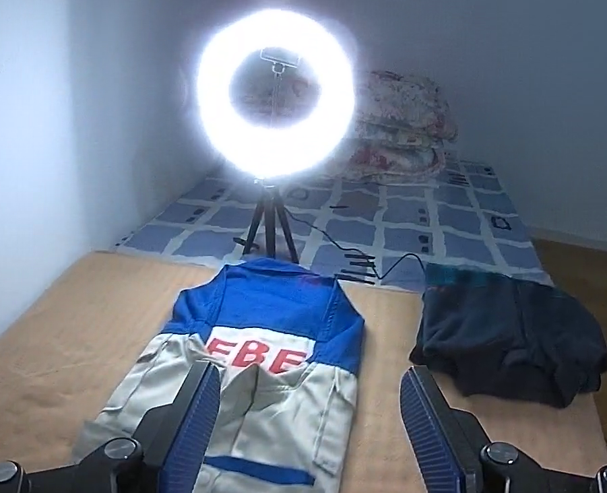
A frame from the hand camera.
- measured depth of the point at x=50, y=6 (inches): 22.5
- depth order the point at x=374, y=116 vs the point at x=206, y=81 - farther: point at x=374, y=116
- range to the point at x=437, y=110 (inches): 45.8
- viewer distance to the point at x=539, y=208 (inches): 64.2
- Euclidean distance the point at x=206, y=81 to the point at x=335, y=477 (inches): 25.3
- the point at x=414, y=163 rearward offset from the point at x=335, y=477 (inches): 32.9
